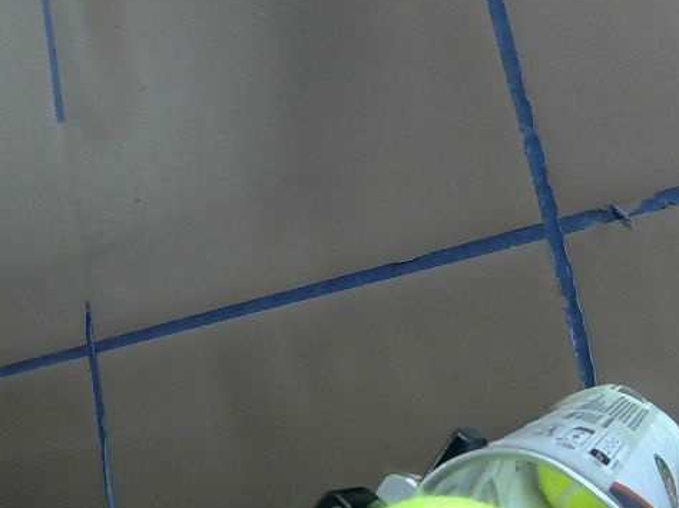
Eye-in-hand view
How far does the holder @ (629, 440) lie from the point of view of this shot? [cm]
Depth: 24 centimeters.

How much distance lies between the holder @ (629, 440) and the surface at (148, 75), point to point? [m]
It comes to 0.47 meters.

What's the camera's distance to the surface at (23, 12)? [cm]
Looks like 65 centimeters.

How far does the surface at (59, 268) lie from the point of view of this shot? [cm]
I'd estimate 60 centimeters.

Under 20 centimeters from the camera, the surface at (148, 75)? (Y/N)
N

